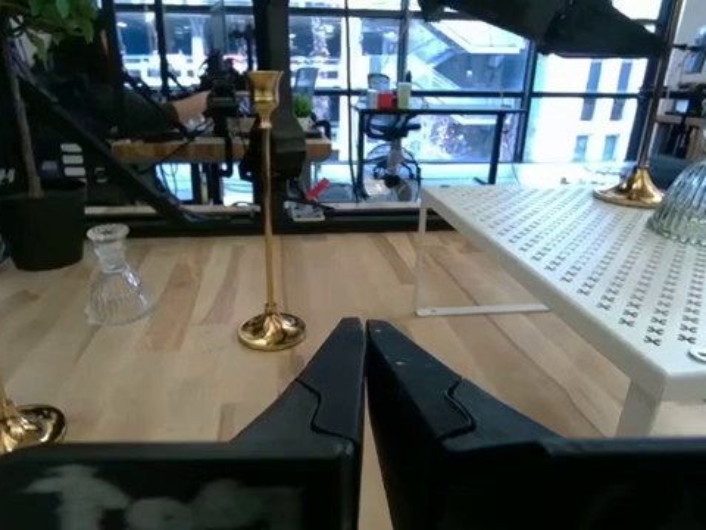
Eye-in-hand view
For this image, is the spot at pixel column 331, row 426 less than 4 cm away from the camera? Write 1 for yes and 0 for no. 0
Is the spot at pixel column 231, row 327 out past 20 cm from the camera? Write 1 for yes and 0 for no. 1
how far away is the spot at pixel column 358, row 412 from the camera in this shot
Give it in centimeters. 6.5 cm
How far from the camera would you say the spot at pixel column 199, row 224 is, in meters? 0.729 m
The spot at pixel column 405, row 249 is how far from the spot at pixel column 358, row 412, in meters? 0.637 m
